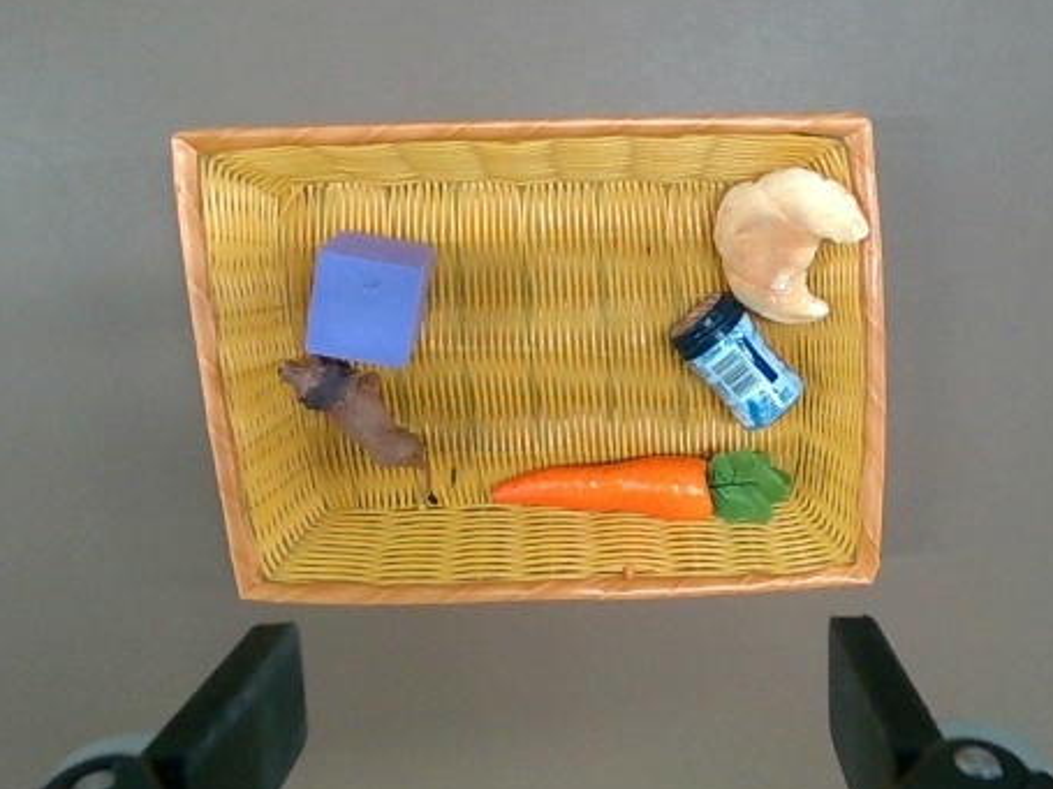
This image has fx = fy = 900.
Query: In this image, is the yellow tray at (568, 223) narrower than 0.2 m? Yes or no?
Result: no
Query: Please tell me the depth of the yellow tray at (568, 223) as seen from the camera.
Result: Somewhere near 56.5 cm.
